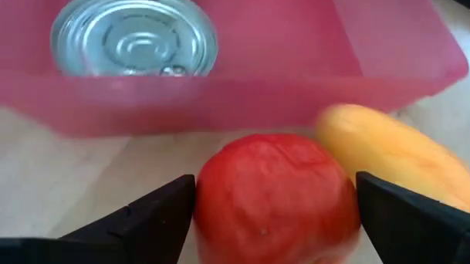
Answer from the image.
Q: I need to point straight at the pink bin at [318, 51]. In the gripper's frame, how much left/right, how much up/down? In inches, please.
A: Move the gripper 1.7 in right and 2.1 in up.
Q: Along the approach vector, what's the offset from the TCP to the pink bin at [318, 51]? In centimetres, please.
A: 10.4 cm along the approach axis.
